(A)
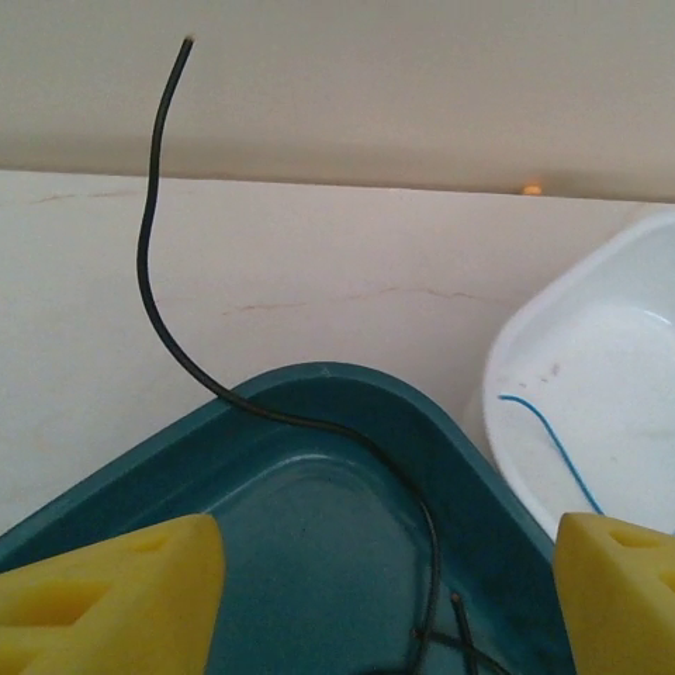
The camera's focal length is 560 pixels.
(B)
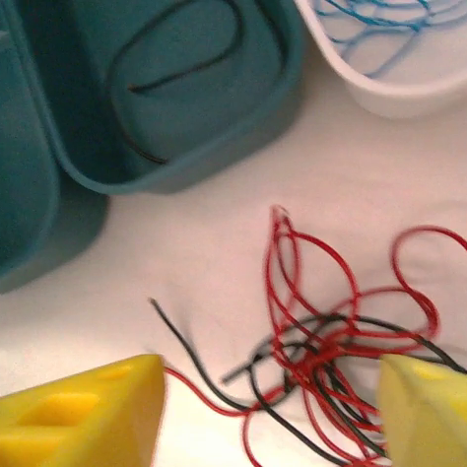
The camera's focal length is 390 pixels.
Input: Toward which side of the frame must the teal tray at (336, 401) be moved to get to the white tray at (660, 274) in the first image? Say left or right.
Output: right
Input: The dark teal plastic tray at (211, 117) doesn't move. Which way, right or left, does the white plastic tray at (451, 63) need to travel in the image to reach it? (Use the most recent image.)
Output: left
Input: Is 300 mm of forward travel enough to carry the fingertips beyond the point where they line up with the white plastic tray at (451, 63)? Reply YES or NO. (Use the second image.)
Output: YES
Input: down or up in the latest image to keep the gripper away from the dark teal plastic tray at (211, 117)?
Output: down
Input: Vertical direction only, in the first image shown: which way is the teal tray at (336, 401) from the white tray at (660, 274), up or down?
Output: down
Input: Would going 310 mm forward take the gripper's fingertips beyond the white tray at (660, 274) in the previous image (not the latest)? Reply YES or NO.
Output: YES
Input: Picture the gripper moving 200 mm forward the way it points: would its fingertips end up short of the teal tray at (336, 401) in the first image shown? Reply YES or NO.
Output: NO
